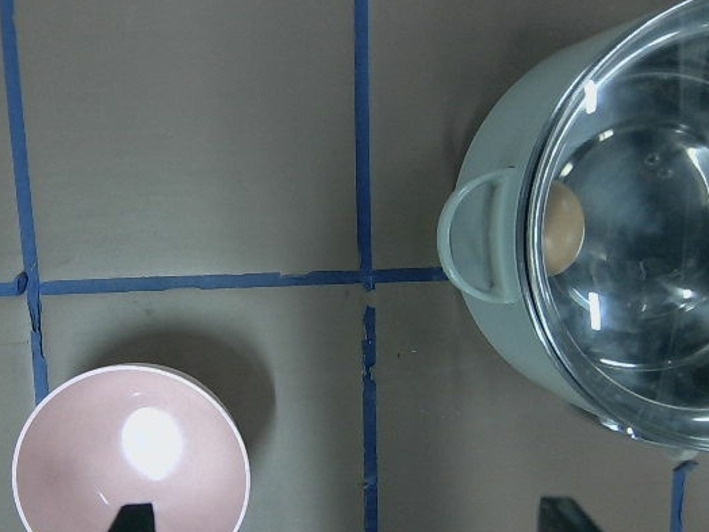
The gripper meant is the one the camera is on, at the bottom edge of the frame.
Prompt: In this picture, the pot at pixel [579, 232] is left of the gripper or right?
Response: Right.

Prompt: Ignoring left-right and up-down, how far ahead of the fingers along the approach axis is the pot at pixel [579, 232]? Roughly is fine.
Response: 23cm.

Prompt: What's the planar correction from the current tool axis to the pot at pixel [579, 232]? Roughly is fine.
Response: Right by 16cm; up by 7cm.

